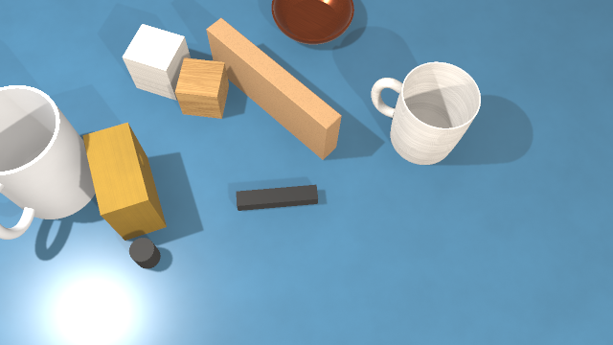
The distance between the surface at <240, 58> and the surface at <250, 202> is 141 mm.
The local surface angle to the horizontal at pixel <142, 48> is 0°.
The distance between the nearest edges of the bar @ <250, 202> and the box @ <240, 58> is 34 mm.
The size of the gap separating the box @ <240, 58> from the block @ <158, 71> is 24 mm.
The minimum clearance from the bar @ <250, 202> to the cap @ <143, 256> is 84 mm.
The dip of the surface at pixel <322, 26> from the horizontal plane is 0°.
